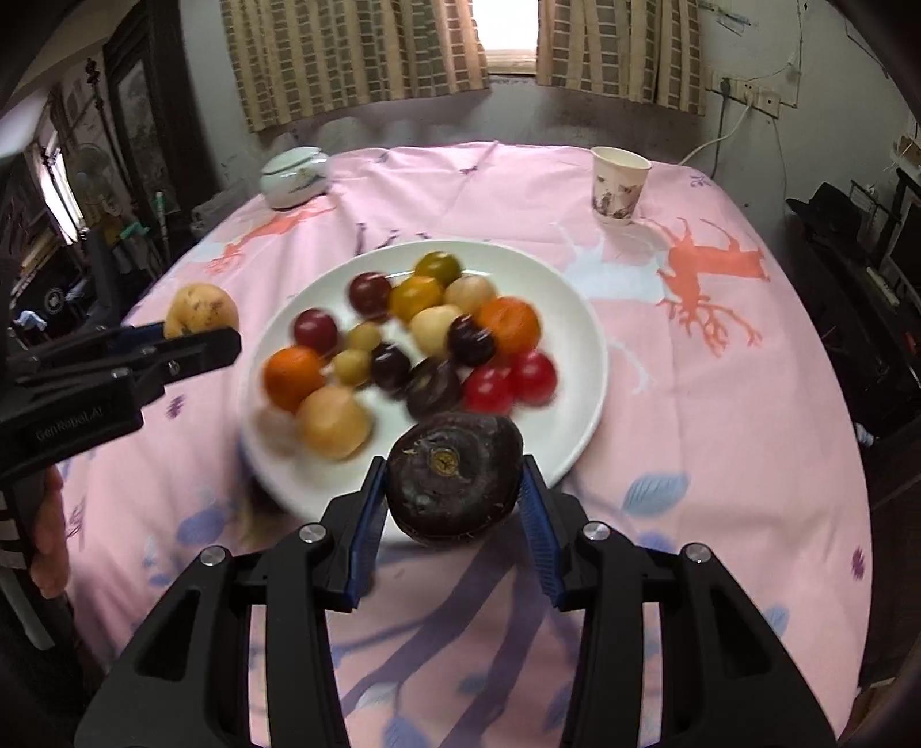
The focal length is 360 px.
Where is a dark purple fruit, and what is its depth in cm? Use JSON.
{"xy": [471, 344], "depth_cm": 21.0}
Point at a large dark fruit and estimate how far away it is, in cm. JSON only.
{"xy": [455, 466], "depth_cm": 10.4}
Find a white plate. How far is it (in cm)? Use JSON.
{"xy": [558, 432], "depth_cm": 19.9}
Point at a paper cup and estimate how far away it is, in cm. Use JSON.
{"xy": [621, 172], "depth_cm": 30.6}
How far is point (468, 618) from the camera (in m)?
0.15
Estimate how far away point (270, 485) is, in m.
0.17
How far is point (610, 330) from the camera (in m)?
0.26
